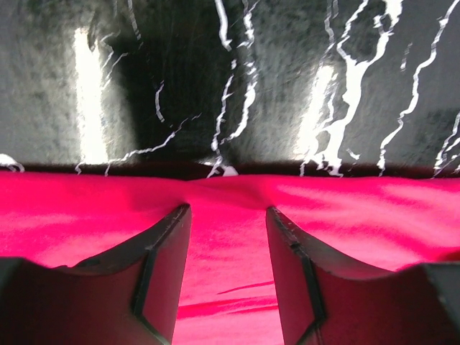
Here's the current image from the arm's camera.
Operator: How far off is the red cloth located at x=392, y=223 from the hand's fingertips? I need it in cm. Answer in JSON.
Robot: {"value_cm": 11.7}
